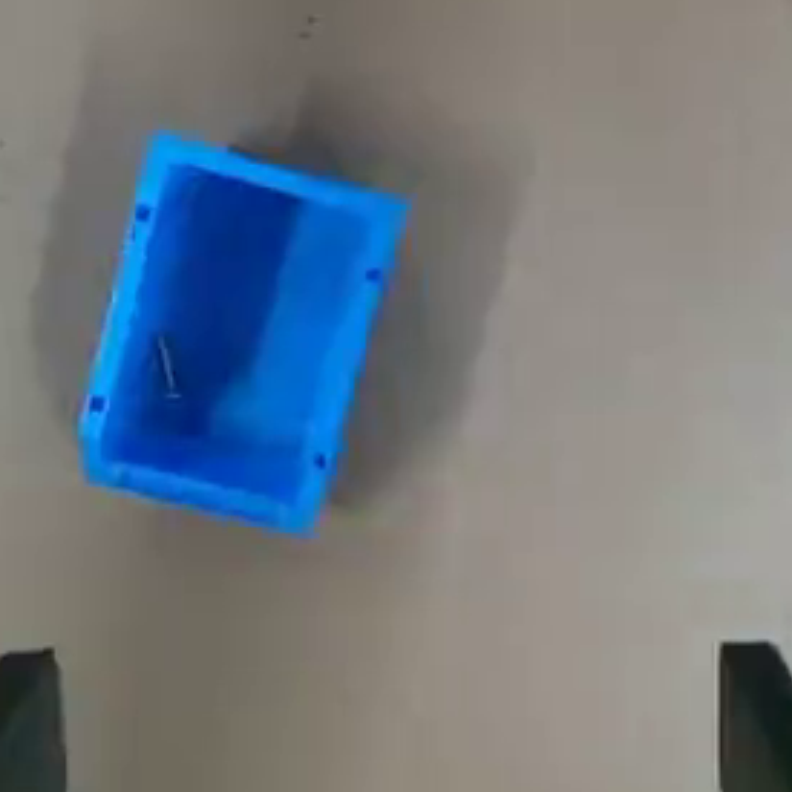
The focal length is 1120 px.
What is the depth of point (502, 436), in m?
0.587
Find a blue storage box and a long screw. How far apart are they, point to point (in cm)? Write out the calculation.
Blue storage box: at (237, 338), depth: about 57.0 cm
Long screw: at (165, 364), depth: about 56.1 cm
Offset across the image: about 3.7 cm
Depth offset = 57.0 - 56.1 = 0.9 cm
Distance = sqrt(offset across the image^2 + depth offset^2) = sqrt(3.7^2 + 0.9^2) = 3.8 cm
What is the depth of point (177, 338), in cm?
56.6
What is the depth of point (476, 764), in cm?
61.3
